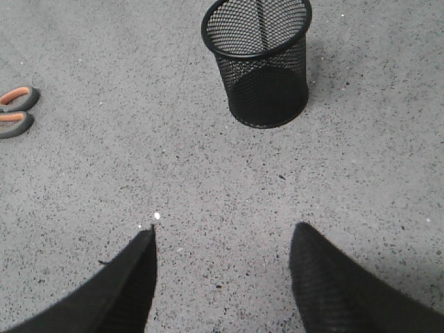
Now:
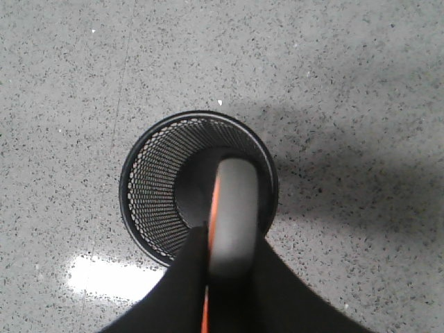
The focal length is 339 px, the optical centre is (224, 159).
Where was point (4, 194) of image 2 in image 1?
[97, 117]
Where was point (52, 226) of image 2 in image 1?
[132, 132]
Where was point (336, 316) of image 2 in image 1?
on the gripper
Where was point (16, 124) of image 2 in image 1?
[112, 76]
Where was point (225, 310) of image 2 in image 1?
moved
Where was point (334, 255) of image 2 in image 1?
[367, 123]
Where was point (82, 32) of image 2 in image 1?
[165, 23]
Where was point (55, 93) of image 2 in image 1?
[144, 56]
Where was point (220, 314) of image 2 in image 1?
moved
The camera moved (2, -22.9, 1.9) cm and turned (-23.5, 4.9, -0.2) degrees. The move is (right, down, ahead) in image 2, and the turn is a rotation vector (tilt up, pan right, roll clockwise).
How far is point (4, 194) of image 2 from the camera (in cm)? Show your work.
In image 1: (97, 117)
Lens distortion: small
Without the rotation = (97, 117) rotated by (23.5, -4.9, 0.2) degrees = (40, -47)
Shift in y = -47 − 194 = -241 px
Pixels from centre = -47 − 159 = -206 px
Depth = (focal length × move down − pixels from centre × move ahead) ÷ shift = (339 × (-22.9) − (-206) × 1.9) ÷ (-241) = (-7763.1 − (-391.4)) ÷ (-241) = -7371.7 ÷ (-241) = 30.6 cm
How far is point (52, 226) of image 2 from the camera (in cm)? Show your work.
In image 1: (132, 132)
Lens distortion: small
Without the rotation = (132, 132) rotated by (23.5, -4.9, 0.2) degrees = (85, -26)
Shift in y = -26 − 226 = -252 px
Pixels from centre = -26 − 159 = -185 px
Depth = (focal length × move down − pixels from centre × move ahead) ÷ shift = (339 × (-22.9) − (-185) × 1.9) ÷ (-252) = (-7763.1 − (-351.5)) ÷ (-252) = -7411.6 ÷ (-252) = 29.4 cm
